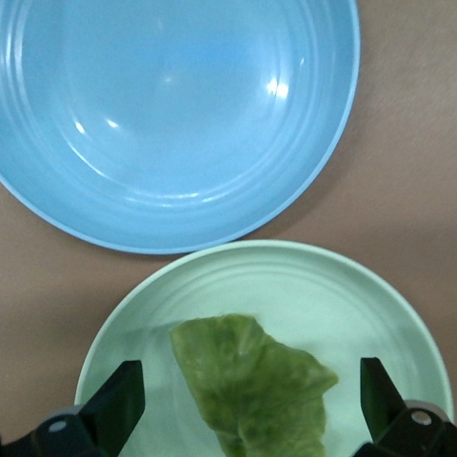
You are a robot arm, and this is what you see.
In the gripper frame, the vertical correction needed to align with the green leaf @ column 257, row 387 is 2.9cm down.
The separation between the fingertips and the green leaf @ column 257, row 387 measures 4.3cm.
